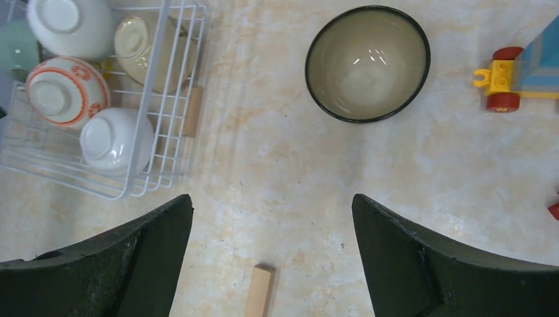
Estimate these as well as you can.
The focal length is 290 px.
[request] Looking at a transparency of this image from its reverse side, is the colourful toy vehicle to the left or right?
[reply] left
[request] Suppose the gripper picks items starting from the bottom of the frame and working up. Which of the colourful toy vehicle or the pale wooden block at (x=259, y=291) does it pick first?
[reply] the pale wooden block
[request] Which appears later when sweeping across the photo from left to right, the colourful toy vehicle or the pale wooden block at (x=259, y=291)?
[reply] the colourful toy vehicle
